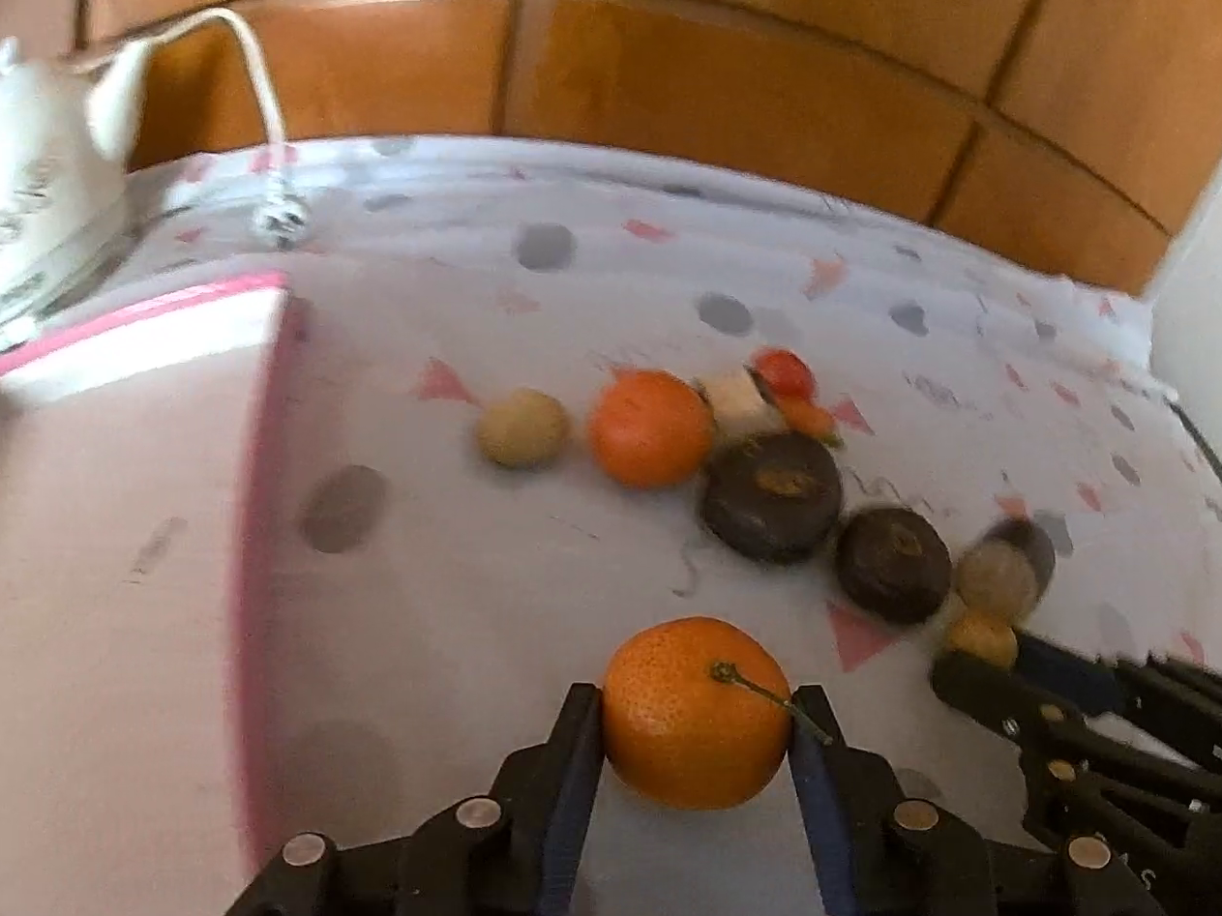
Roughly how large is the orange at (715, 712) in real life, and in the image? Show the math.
Actual span: about 3.6 cm
Edge pixels: (603, 724), (785, 705)
Span in the image = sqrt((785 - 603)^2 + (724 - 705)^2) = 183 px
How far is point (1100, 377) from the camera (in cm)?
43.4
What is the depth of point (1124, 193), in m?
0.450
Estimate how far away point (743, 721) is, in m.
0.108
